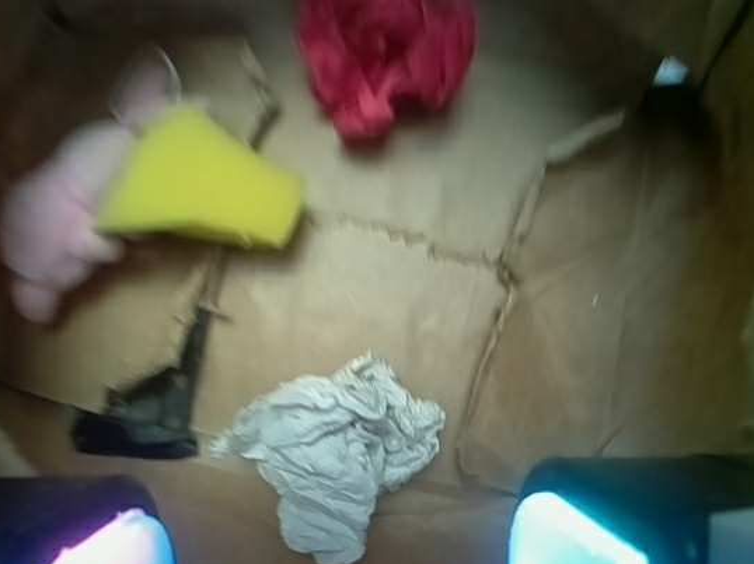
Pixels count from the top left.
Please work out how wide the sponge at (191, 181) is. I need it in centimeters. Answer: roughly 3.5 centimeters
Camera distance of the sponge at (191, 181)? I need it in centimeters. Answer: roughly 13.2 centimeters
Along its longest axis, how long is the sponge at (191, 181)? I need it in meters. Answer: roughly 0.054 meters
